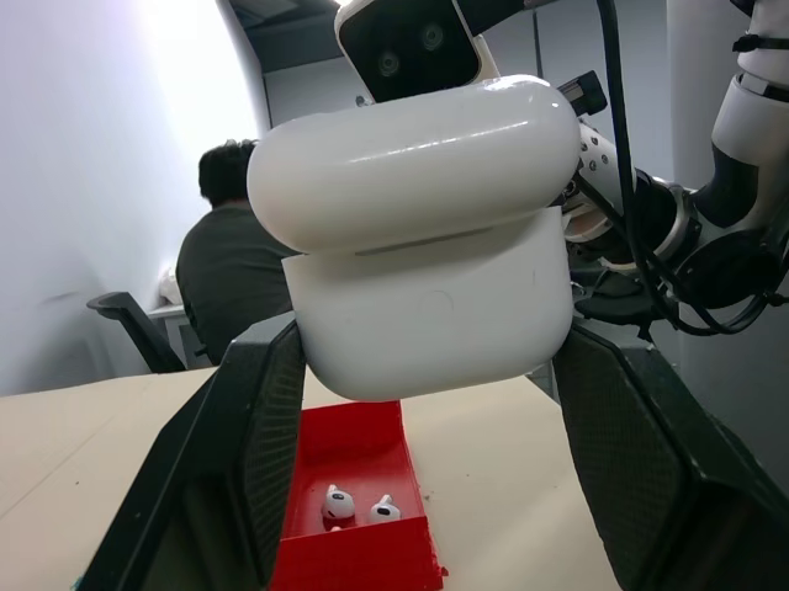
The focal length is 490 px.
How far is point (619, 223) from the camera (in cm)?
26.2
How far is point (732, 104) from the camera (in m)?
0.27
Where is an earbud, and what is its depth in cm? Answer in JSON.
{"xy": [338, 505], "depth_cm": 26.8}
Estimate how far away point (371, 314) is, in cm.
8.6
